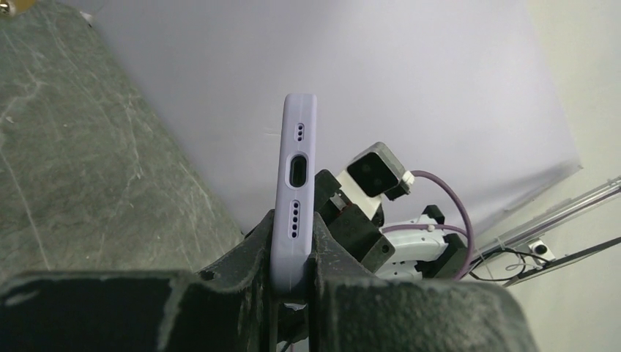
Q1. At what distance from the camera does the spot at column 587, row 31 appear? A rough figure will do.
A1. 75 centimetres

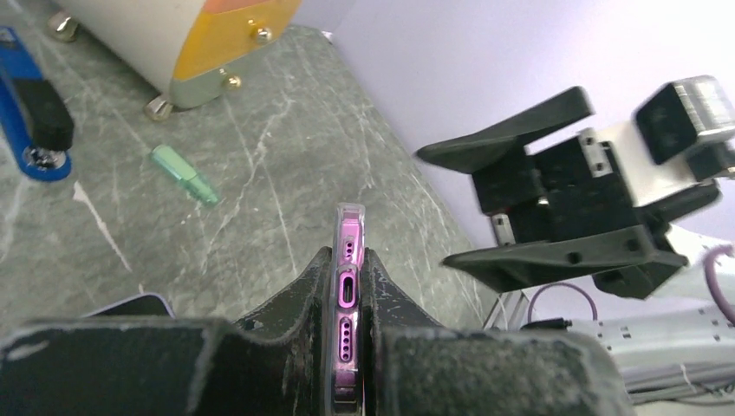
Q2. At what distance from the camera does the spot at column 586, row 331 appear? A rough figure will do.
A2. 50 centimetres

